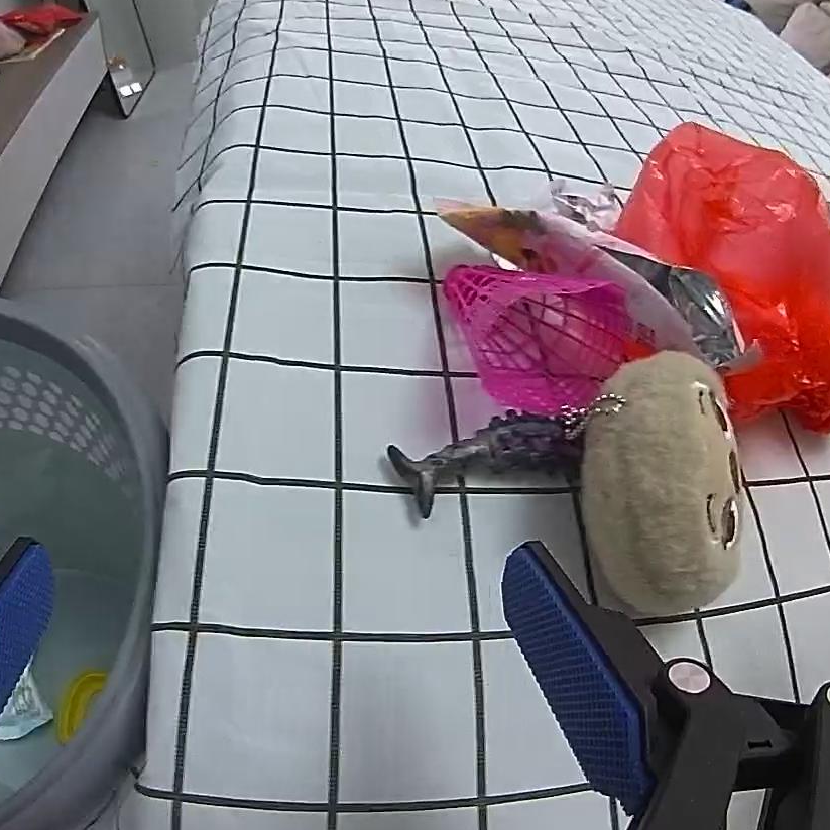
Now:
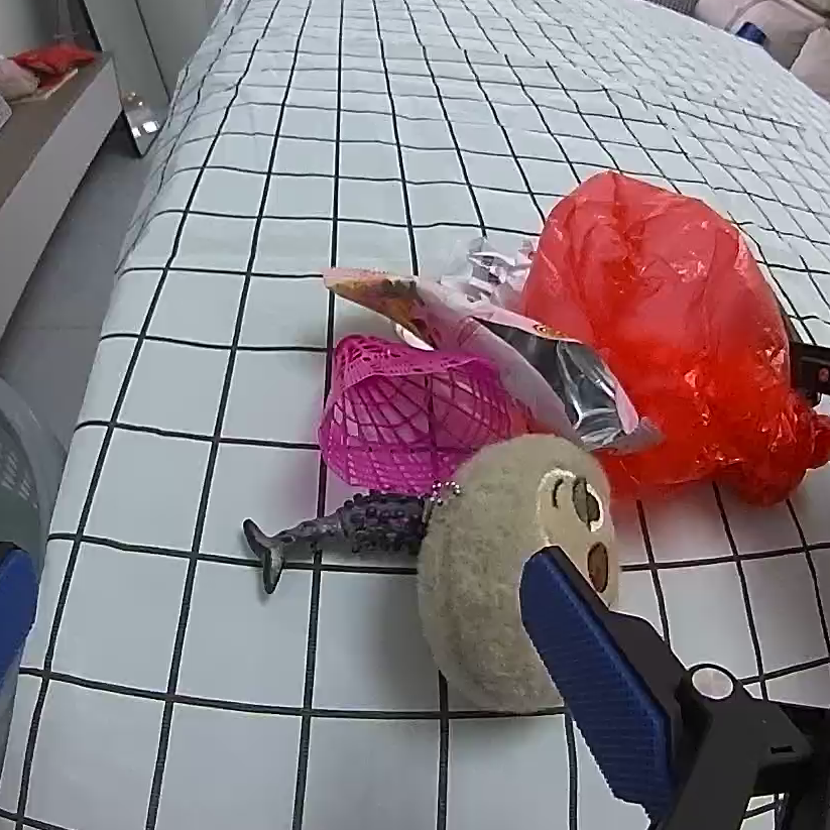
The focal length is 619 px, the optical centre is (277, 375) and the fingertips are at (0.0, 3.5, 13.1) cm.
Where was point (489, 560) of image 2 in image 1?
[666, 460]
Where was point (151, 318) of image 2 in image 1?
[244, 248]
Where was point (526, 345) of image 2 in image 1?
[647, 272]
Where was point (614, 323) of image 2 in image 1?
[715, 256]
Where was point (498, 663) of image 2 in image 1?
[678, 558]
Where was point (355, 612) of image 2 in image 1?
[506, 533]
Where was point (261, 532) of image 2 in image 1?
[407, 457]
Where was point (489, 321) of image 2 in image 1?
[612, 249]
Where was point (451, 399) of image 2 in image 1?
[562, 327]
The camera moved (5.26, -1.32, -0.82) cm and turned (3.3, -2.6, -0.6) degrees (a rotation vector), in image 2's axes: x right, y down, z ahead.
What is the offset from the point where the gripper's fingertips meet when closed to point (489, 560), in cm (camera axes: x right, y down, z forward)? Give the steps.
Same point in image 1: (666, 460)
Lens distortion: too large to triangulate
Estimated depth ≈ 13.3 cm
Right of the camera ≈ 4.9 cm
Down from the camera ≈ 4.3 cm
Offset = (right, down, depth) − fingertips = (4.9, 4.3, 13.3) − (0.0, 3.5, 13.1) = (4.9, 0.8, 0.2) cm
If I closed now, would that point be between the fingertips? maybe
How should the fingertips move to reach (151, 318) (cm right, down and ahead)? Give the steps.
Same point in image 1: (244, 248)
Lens distortion: small
Without the rotation = (244, 248) rotated by (-3.3, 2.6, 0.6) degrees = (273, 285)
Parallax in x = 273 − 151 = 122 px
Pixels from centre = 273 − 277 = -4 px
Depth = (focal length × move right − pixels from centre × move ahead) ÷ parallax = (619 × 5.26 − (-4) × (-0.82)) ÷ 122 = (3255.94 − 3.28) ÷ 122 = 3252.66 ÷ 122 = 26.7 cm
Right of the camera = (x − centre x) × depth ÷ focal length = (151 − 277) × 26.7 ÷ 619 = -5.4 cm
Down from the camera = (y − centre y) × depth ÷ focal length = (318 − 375) × 26.7 ÷ 619 = -2.5 cm
Offset = (right, down, depth) − fingertips = (-5.4, -2.5, 26.7) − (0.0, 3.5, 13.1) = (-5.4, -6.0, 13.6) cm
If I closed now, would that point be between the fingertips? no
